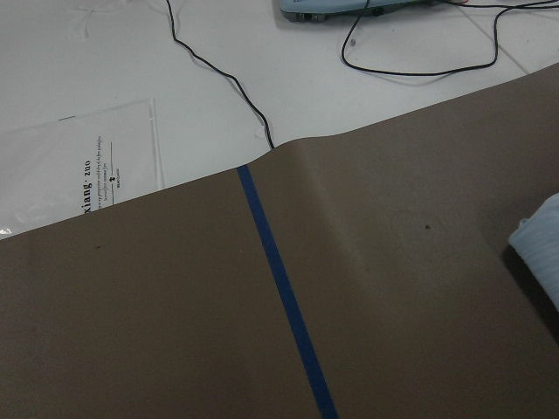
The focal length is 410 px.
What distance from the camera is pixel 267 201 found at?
34.2 centimetres

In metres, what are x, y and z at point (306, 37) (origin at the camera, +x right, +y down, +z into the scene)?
(0.041, -0.270, 0.628)

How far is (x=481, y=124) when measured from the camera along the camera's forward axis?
0.364 metres

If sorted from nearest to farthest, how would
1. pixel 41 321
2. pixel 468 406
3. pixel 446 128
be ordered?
pixel 468 406 < pixel 41 321 < pixel 446 128

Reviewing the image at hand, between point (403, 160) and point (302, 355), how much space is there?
186mm

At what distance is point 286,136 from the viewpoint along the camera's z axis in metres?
0.522

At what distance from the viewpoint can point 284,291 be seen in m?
0.298

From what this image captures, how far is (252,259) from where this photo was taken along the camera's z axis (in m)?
0.315

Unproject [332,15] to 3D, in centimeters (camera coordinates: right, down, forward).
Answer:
(8.3, -31.3, 64.6)

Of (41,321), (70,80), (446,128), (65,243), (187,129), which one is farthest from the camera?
(70,80)

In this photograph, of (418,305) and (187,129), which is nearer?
(418,305)

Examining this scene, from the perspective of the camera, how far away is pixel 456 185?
33.3 cm

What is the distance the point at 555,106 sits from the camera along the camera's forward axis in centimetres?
36.7

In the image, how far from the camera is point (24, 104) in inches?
23.87

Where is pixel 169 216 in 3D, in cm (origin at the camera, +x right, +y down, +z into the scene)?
(-9.4, 0.4, 34.4)

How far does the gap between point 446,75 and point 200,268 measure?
17.42 inches

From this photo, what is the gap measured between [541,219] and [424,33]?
1.390 ft

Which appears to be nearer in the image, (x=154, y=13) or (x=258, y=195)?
(x=258, y=195)

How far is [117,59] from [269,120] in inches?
11.49

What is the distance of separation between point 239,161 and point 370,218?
0.230 metres

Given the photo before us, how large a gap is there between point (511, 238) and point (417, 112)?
14.5 centimetres

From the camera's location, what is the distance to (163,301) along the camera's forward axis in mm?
304

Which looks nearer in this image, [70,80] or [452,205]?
[452,205]
